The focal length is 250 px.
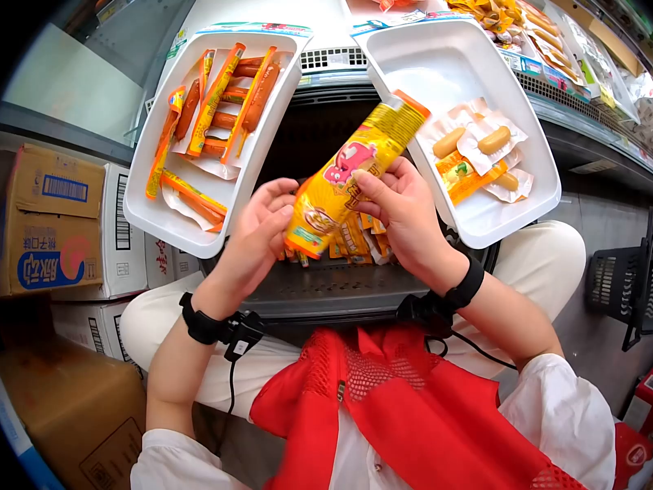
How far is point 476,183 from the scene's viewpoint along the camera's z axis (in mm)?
307

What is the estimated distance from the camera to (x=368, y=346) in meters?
0.350

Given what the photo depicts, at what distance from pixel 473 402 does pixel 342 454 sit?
0.470 feet

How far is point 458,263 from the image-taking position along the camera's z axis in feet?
0.711

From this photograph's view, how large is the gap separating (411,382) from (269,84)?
45.2 centimetres

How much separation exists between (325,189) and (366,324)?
0.268 metres

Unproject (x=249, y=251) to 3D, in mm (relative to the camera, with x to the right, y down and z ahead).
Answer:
(-71, 5, 226)

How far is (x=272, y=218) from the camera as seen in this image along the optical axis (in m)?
0.224

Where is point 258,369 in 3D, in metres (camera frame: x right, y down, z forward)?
(-0.113, 0.197, 0.359)

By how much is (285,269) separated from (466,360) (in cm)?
49.1

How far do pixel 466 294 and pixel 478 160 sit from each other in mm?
203

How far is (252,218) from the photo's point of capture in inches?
9.74

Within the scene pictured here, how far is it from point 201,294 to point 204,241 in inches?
4.99

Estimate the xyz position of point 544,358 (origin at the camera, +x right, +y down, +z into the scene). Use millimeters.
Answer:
(244, 125, 180)

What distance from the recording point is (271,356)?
38.6 centimetres

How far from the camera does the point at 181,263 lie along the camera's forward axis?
591mm

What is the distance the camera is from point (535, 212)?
25.7 centimetres

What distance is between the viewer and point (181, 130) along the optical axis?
32.7 cm
